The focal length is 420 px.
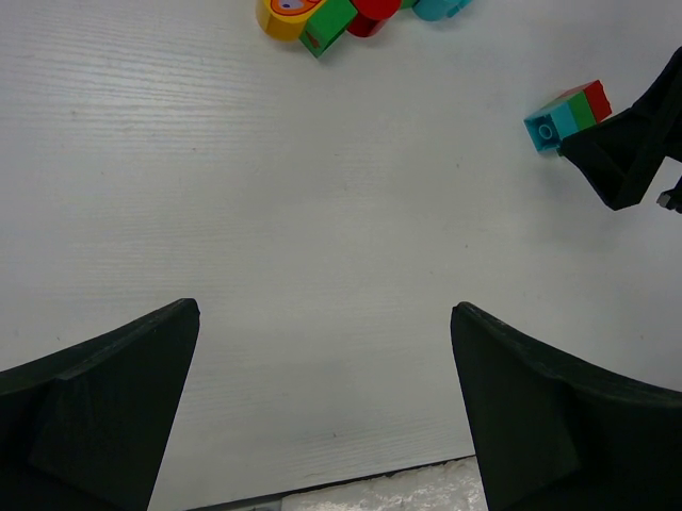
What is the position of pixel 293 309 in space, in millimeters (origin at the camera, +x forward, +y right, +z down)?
(318, -33, 36)

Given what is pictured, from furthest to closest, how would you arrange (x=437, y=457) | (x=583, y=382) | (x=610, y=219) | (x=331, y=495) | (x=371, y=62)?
(x=610, y=219)
(x=437, y=457)
(x=331, y=495)
(x=371, y=62)
(x=583, y=382)

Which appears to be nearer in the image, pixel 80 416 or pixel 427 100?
pixel 80 416

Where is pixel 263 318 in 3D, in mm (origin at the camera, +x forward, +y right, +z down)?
(312, -55, 43)

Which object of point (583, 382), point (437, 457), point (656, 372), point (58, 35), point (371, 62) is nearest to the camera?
point (583, 382)

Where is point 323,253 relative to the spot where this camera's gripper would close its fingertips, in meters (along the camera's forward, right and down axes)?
(0.171, -0.005, -0.023)

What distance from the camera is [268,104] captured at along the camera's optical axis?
0.298 meters

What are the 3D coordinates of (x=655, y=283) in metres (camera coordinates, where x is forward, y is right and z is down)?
(0.421, 0.327, 0.022)

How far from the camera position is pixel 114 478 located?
0.095 m

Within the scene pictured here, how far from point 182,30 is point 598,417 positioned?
31.5cm

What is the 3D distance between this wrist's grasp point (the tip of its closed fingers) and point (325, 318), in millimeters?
179

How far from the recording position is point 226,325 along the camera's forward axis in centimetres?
30.5

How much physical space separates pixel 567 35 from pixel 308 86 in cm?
24.3

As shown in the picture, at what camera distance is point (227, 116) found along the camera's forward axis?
292 mm

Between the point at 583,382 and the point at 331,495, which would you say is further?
the point at 331,495

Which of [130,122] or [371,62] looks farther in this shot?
[371,62]

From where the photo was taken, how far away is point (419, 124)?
0.332 meters

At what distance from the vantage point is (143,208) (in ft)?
0.925

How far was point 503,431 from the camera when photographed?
10.2cm

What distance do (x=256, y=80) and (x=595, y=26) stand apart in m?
0.311

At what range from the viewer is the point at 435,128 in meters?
0.337

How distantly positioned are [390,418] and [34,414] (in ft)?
1.036

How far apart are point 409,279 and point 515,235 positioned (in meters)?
0.108

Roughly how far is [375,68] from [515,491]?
30.1cm

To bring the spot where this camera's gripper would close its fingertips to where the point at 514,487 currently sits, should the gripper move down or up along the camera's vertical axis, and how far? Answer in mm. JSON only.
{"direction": "down", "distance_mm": 36}

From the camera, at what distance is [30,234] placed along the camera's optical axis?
265 mm

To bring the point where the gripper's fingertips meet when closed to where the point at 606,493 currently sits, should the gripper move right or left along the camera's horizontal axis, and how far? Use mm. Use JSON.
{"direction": "right", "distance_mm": 49}
